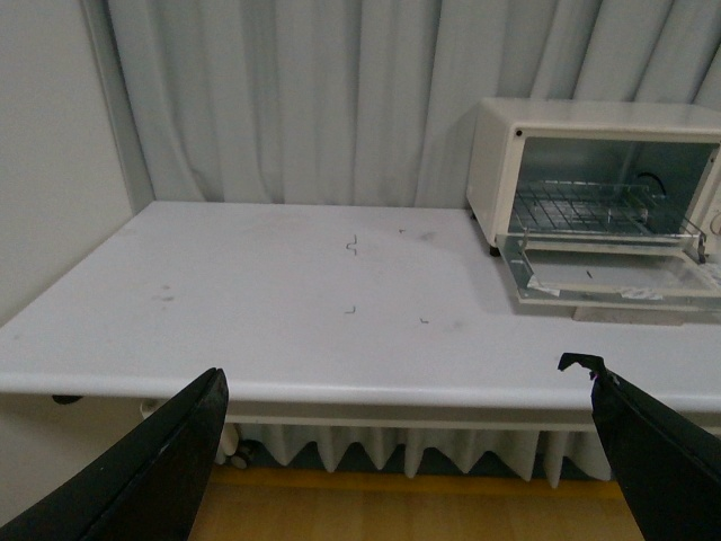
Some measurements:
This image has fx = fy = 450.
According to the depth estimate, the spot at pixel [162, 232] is 76.0 centimetres from the camera.
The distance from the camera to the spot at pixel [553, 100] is 69.8 centimetres.
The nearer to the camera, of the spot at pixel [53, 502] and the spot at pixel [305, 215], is the spot at pixel [53, 502].
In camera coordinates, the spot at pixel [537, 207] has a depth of 71.0 centimetres.
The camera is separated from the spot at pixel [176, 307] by 56.4 centimetres.
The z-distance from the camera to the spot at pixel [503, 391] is 44.7 centimetres.
